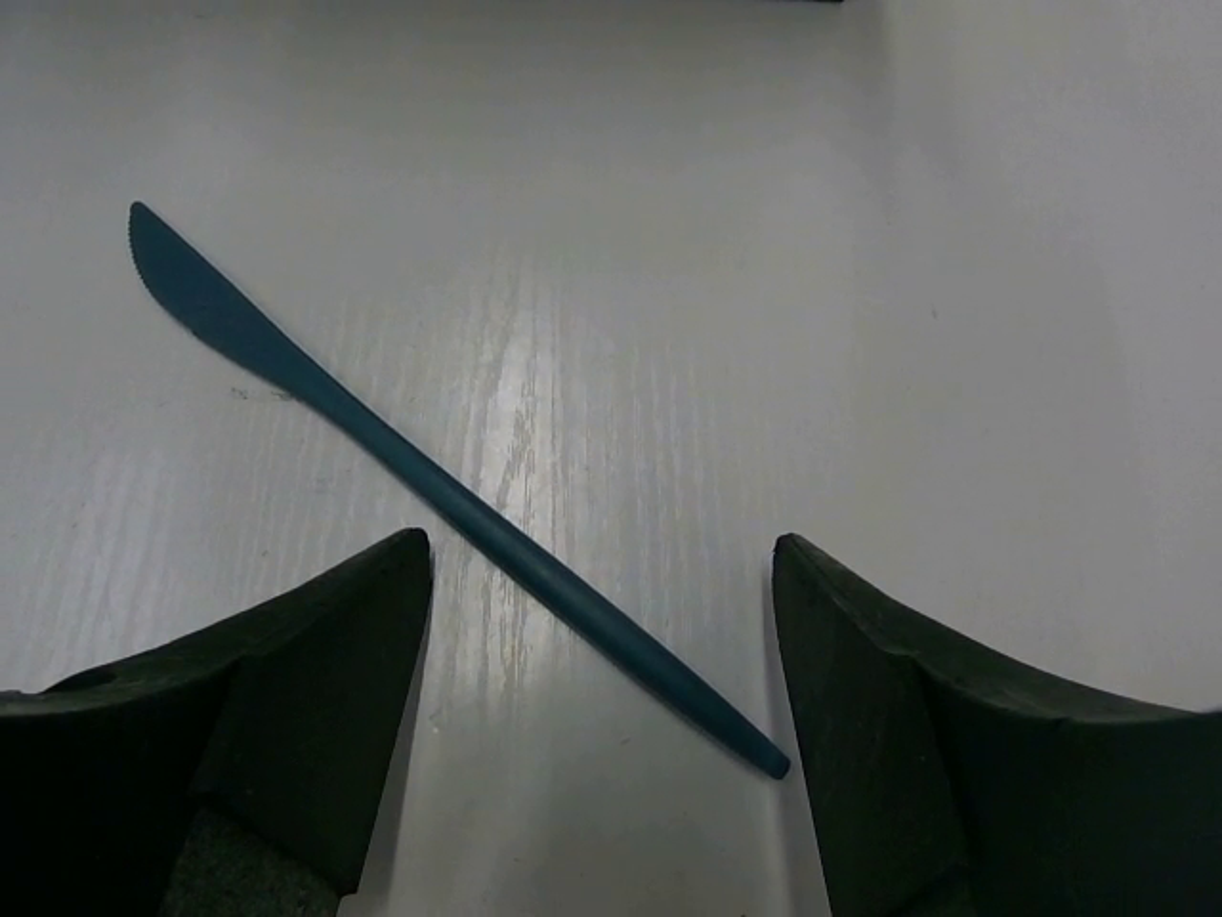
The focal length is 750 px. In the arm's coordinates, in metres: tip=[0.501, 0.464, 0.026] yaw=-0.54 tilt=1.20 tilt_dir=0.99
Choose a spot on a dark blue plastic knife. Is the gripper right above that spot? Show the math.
Dark blue plastic knife: pixel (188, 287)
Where the gripper would land: (597, 551)
Gap right in the image ≈ -0.090 m
Gap up in the image ≈ 0.055 m
Image right, in the arm's axes = (cos(yaw), sin(yaw)) = (cos(-0.54), sin(-0.54)) = (0.858, -0.514)
Image up, in the arm's axes = (-sin(yaw), cos(yaw)) = (0.514, 0.858)
Move = gap right · image right + gap up · image up = -0.090 · (0.858, -0.514) + 0.055 · (0.514, 0.858) = (-0.049, 0.093) m
Goal = tip + move = (0.501, 0.464) + (-0.049, 0.093) = (0.452, 0.557) m
Length of the move = √((-0.049)² + 0.093²) = 0.105 m
Lined up (within 0.02 m)? 0.105 ≥ 0.02, so no
